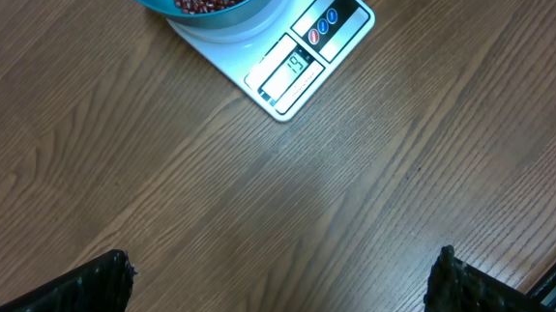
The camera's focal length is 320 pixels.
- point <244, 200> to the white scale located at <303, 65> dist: 15.6cm
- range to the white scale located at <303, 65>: 32.6cm
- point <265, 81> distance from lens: 32.6cm
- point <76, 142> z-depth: 35.6cm
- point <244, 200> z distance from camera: 33.9cm
